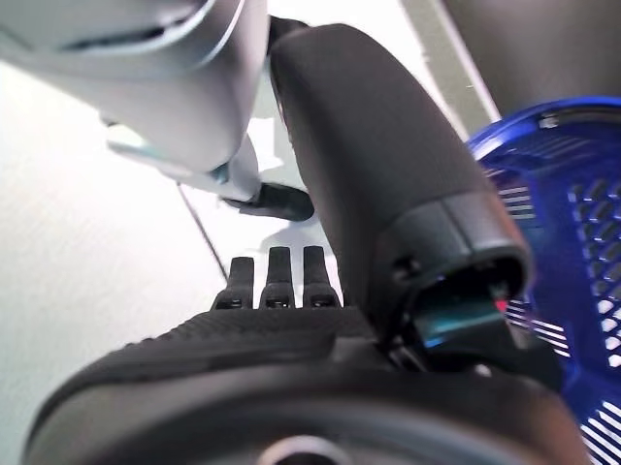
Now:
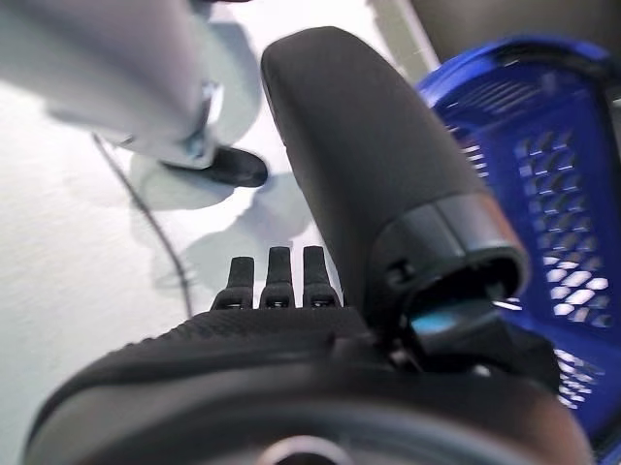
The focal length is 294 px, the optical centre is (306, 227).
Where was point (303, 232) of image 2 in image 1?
hidden
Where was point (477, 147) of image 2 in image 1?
[525, 189]
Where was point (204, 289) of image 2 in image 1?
hidden
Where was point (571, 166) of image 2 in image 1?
out of view
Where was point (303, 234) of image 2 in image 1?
hidden
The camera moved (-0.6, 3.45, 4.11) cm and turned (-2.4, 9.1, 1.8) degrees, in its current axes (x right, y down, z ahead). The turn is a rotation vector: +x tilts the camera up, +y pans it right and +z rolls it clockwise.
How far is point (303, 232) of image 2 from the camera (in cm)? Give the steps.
In image 1: hidden, so can't triangulate
Estimated depth: about 43.9 cm
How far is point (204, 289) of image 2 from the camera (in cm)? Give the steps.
In image 1: hidden, so can't triangulate
Estimated depth: about 42.5 cm
